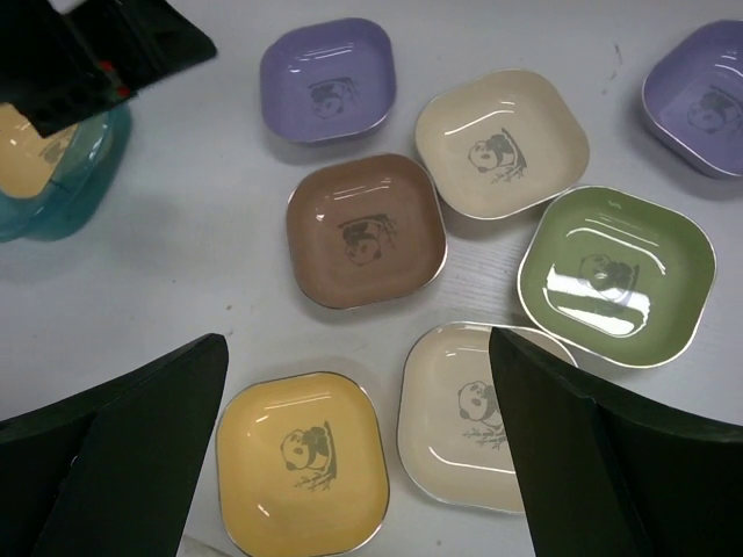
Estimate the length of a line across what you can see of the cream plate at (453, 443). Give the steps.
Actual span ≈ 14.7 cm
Edges: (434, 330), (465, 505)
Span in pixels = √((465 − 434)² + (505 − 330)²) = 178 px
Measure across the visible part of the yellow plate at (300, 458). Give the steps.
Actual span ≈ 14.1 cm
Edges: (220, 476), (383, 457)
Span in pixels = √((383 − 220)² + (476 − 457)²) = 164 px
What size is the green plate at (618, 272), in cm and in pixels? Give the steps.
Actual span ≈ 14.5 cm
Edges: (533, 239), (701, 311)
Span in pixels = √((701 − 533)² + (311 − 239)²) = 183 px
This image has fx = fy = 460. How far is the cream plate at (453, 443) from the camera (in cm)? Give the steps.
Distance = focal length × actual span / span in pixels = 460 × 14.7 / 178 = 38.0 cm
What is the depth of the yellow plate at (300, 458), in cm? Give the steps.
Distance = focal length × actual span / span in pixels = 460 × 14.1 / 164 = 39.5 cm
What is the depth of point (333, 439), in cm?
40.0
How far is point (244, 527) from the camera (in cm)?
37.7
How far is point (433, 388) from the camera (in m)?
0.405
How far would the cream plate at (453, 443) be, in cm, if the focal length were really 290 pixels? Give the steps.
Distance = focal length × actual span / span in pixels = 290 × 14.7 / 178 = 23.9 cm
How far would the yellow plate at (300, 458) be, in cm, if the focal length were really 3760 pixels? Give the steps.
Distance = focal length × actual span / span in pixels = 3760 × 14.1 / 164 = 323.3 cm
